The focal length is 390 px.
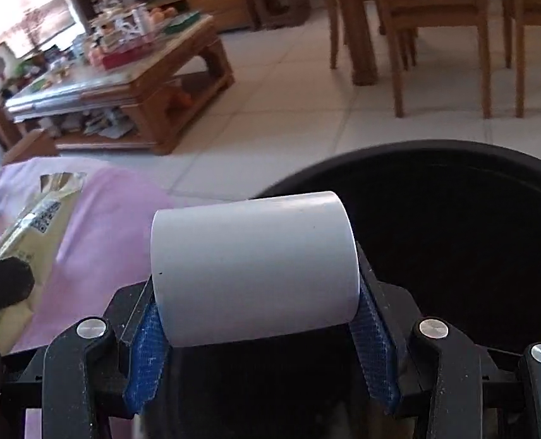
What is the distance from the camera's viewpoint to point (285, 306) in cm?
10.1

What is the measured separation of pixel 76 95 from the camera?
1.812 metres

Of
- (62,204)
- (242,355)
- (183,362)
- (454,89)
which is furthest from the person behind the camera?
(454,89)

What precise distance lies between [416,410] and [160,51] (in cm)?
195.0

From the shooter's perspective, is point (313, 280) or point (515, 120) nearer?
point (313, 280)

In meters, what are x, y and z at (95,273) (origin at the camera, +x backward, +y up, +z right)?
(-0.263, -0.042, -0.126)

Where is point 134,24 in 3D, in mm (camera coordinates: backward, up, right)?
(-1991, 1124, -799)

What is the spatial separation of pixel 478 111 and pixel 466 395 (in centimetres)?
164.5

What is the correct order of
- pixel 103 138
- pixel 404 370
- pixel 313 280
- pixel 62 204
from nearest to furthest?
pixel 404 370, pixel 313 280, pixel 62 204, pixel 103 138

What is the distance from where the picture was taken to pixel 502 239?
235 millimetres

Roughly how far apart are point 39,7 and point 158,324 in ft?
14.641

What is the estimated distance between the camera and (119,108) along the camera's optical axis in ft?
6.636

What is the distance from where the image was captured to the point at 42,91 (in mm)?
1990

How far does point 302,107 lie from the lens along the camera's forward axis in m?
1.821

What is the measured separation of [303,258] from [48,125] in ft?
9.075

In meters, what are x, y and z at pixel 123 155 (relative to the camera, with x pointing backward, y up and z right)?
(-1.984, 0.333, -0.791)

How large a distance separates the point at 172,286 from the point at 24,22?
4.301 m

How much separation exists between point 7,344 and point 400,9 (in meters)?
1.551

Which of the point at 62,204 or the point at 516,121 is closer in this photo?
the point at 62,204

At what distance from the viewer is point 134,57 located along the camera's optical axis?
67.12 inches

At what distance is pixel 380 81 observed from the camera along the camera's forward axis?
1800 millimetres

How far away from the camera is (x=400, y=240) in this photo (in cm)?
27.6

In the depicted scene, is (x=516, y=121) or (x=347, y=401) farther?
(x=516, y=121)
